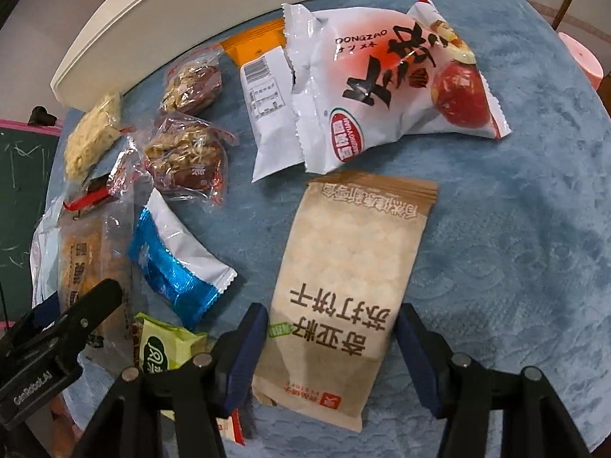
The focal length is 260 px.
Question: Quick check: is the tan cracker packet near 352,279 more than 0.04m wide?
[A] Yes
[B] No
Answer: [A] Yes

Question: The blue foil packet near 172,270 is the target. Which way does the tan cracker packet near 352,279 have to move in the image to reach it, right or left?
[A] left
[B] right
Answer: [A] left

